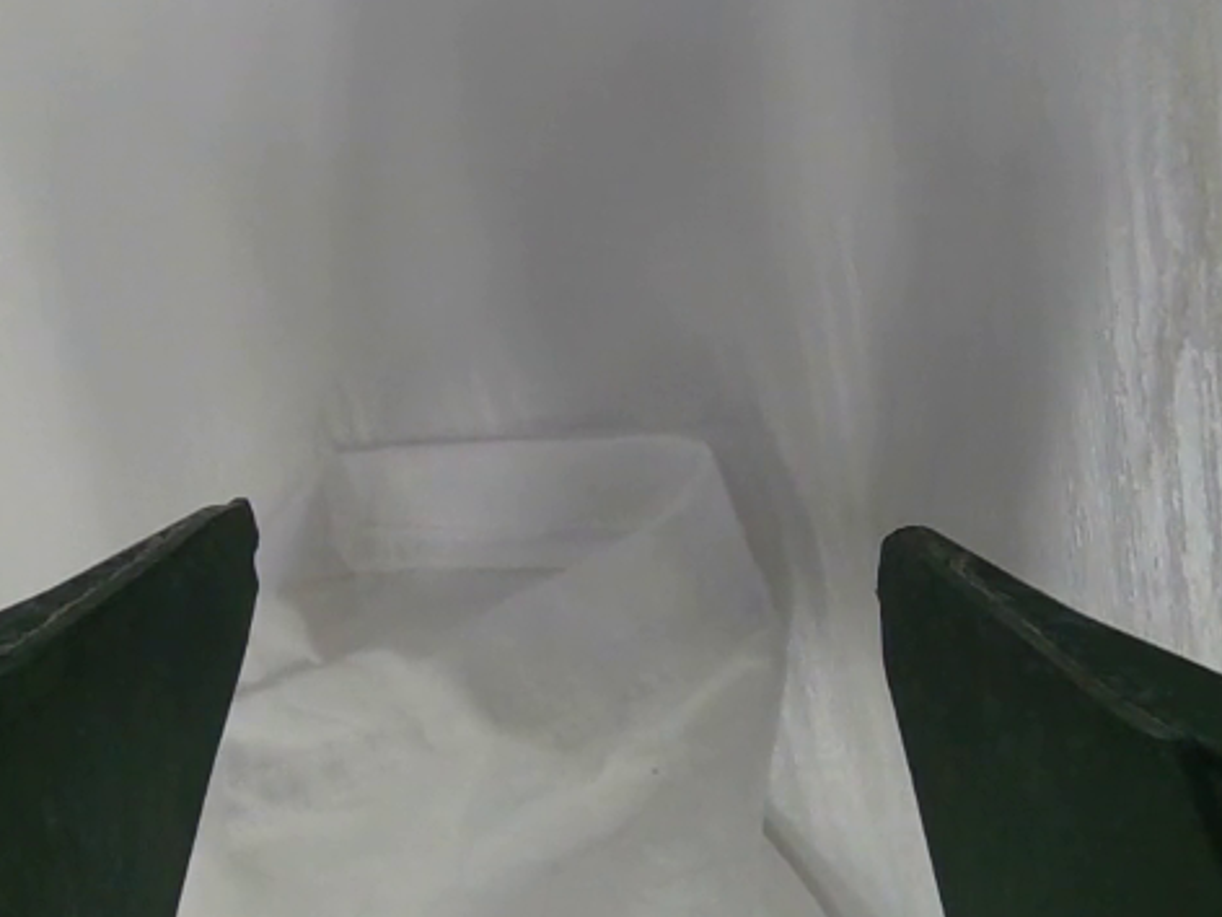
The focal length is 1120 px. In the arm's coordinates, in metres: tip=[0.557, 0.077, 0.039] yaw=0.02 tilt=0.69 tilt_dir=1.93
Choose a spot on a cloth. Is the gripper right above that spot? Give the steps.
Cloth: pixel (1023, 154)
Going straight down, the gripper lands at: (589, 508)
Offset right in the image ~ 0.055 m
Offset up in the image ~ 0.051 m
Image right, in the arm's axes = (cos(yaw), sin(yaw)) = (cos(0.02), sin(0.02)) = (1.000, 0.020)
Image up, in the arm's axes = (-sin(yaw), cos(yaw)) = (-0.020, 1.000)
Move = offset right * image right + offset up * image up = 0.055 * (1.000, 0.020) + 0.051 * (-0.020, 1.000) = (0.054, 0.052) m
New position = tip + move = (0.557, 0.077) + (0.054, 0.052) = (0.611, 0.129) m
Length of the move = sqrt(0.054**2 + 0.052**2) = 0.075 m
Lined up (within 0.02 m)? 0.075 >= 0.02, so no
